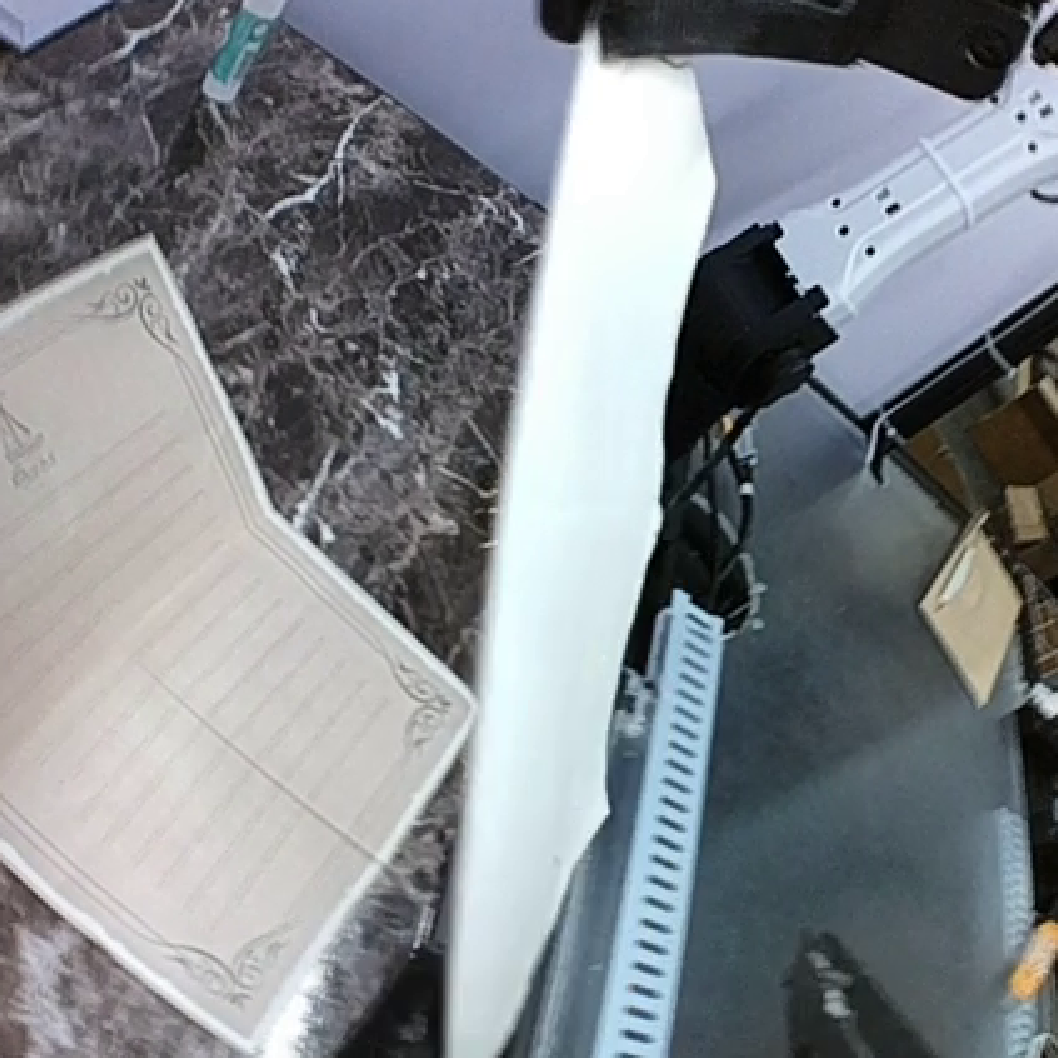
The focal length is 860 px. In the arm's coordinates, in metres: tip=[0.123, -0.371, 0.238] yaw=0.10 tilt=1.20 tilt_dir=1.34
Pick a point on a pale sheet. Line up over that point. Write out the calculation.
Pale sheet: pixel (168, 714)
Where the gripper would land: (193, 1017)
Gap right in the image ≈ -0.030 m
Gap up in the image ≈ 0.104 m
Image right, in the arm's axes = (cos(yaw), sin(yaw)) = (cos(0.10), sin(0.10)) = (0.995, 0.100)
Image up, in the arm's axes = (-sin(yaw), cos(yaw)) = (-0.100, 0.995)
Move = gap right × image right + gap up × image up = -0.030 × (0.995, 0.100) + 0.104 × (-0.100, 0.995) = (-0.040, 0.100) m
New position = tip + move = (0.123, -0.371) + (-0.040, 0.100) = (0.083, -0.271) m
Distance to move = √((-0.040)² + 0.100²) = 0.108 m
Lined up before the move (within 0.02 m)? 0.108 ≥ 0.02, so no
